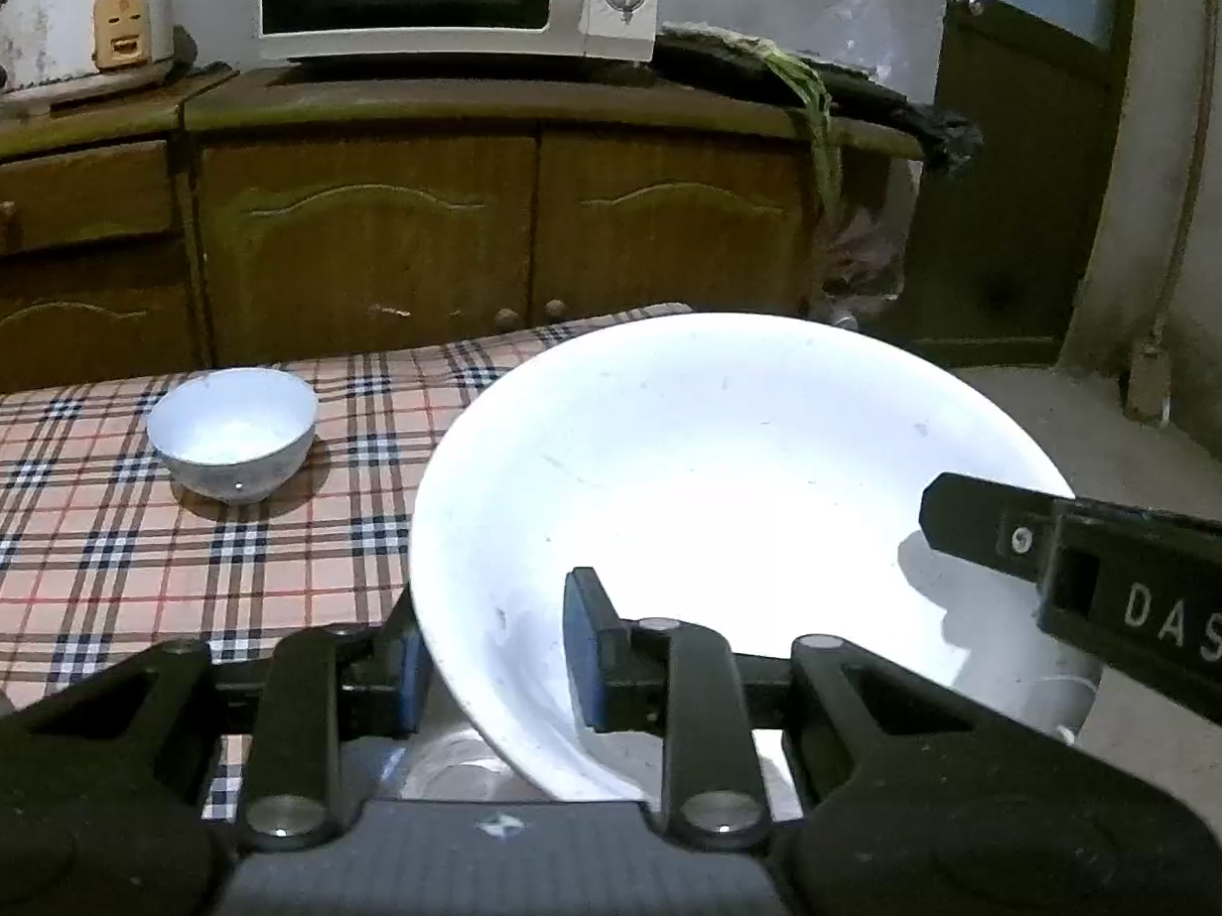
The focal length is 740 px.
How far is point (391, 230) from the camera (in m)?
0.801
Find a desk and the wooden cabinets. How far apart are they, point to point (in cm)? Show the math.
Desk: pixel (45, 533), depth ≈ 48.6 cm
Wooden cabinets: pixel (372, 245), depth ≈ 80.6 cm
Difference in the image plane ≈ 35.1 cm
Depth difference = 80.6 − 48.6 = 32.0 cm
Straight-line distance = √(difference in the image plane² + depth difference²) = √(35.1² + 32.0²) = 47.5 cm
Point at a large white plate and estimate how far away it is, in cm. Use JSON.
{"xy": [720, 533], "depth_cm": 19.6}
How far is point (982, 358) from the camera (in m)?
1.788
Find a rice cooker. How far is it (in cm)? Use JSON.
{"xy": [84, 17], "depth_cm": 72.2}
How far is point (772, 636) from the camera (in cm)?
17.9
